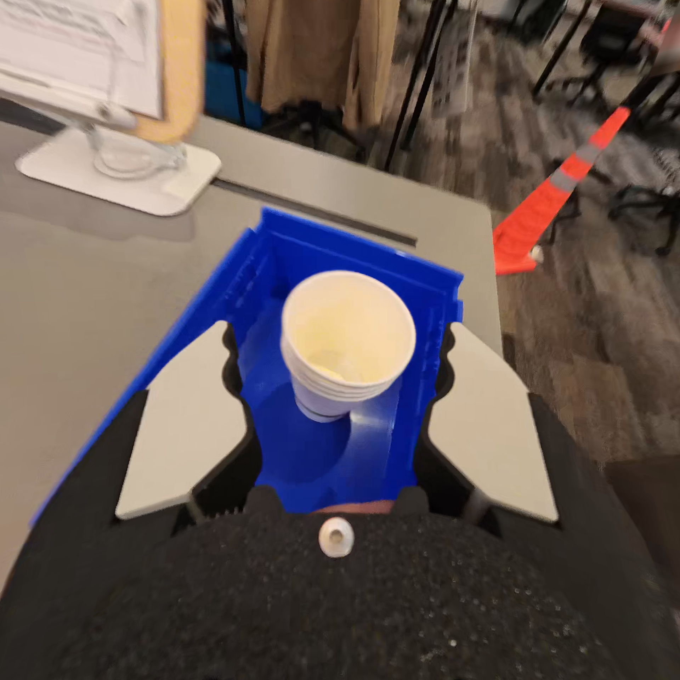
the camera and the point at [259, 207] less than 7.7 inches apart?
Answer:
no
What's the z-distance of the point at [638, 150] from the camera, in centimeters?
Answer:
282.5 centimeters
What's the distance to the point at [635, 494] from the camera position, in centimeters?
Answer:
98.8 centimeters
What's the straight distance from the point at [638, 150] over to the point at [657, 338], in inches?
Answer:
102.3 inches
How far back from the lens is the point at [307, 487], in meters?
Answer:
0.258 meters
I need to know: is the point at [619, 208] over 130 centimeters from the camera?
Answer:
yes
